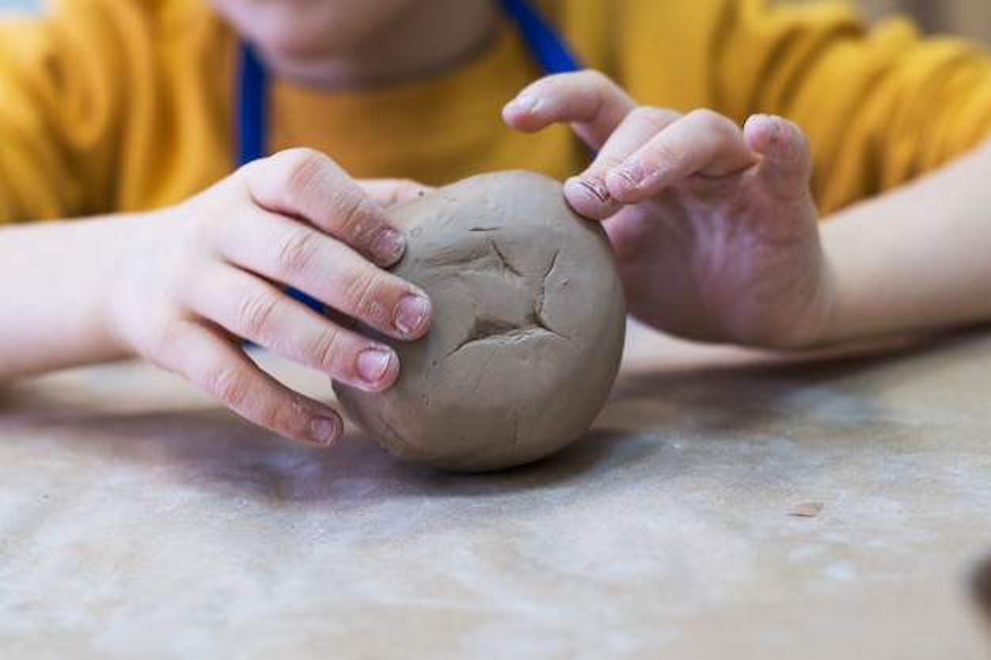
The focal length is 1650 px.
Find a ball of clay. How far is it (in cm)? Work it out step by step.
Pixel: (499, 326)
Endpoints: (458, 469), (543, 178)
Apparent size = √((543 - 458)² + (469 - 178)²) = 303 px
True size ≈ 9.0 cm
Distance from the camera = focal length × true size / apparent size = 1650 × 9.0 / 303 = 49.0 cm
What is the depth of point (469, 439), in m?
0.485
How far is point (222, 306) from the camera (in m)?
0.493
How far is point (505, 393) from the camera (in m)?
0.484
